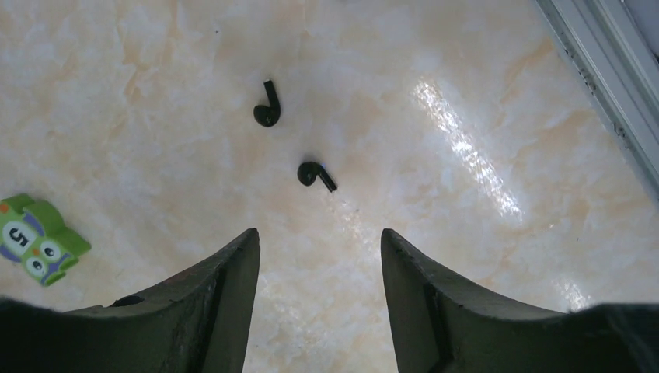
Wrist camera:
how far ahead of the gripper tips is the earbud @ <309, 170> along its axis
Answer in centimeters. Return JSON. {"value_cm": 8.5}
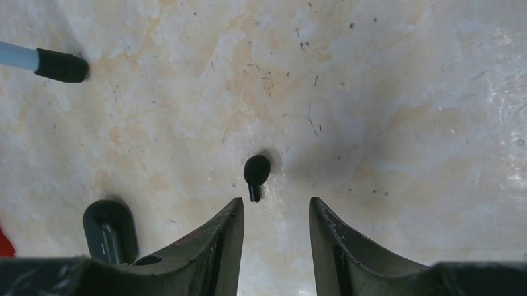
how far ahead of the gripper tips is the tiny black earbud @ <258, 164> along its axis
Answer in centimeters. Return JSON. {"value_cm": 2.5}
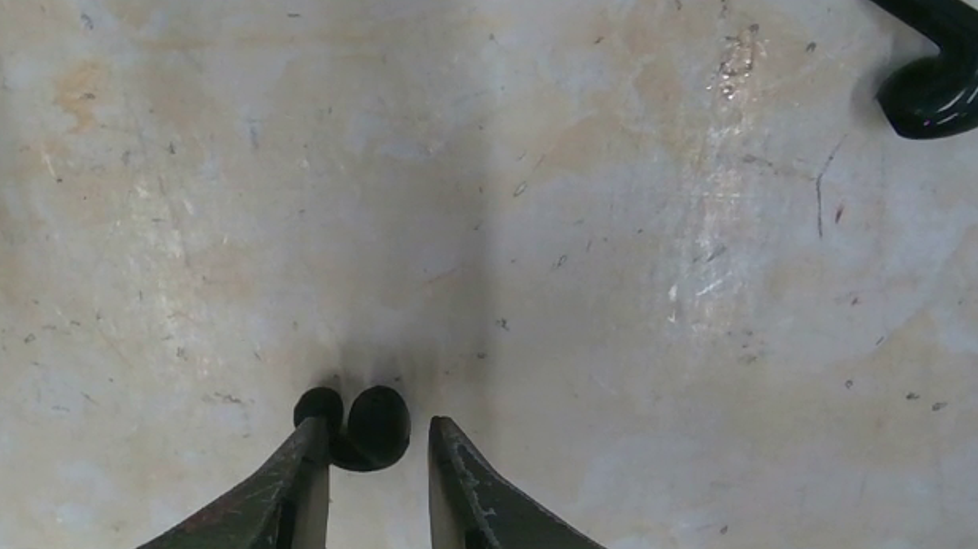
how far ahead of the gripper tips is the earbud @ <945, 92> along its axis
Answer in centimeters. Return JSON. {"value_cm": 2.3}
